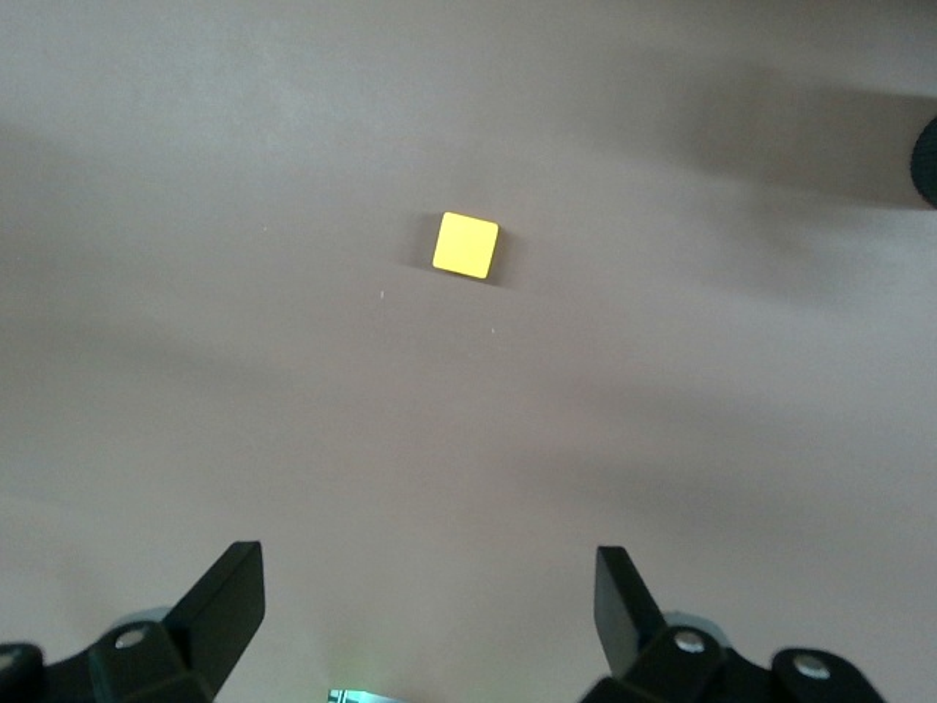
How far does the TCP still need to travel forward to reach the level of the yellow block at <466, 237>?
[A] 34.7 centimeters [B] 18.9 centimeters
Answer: [A] 34.7 centimeters
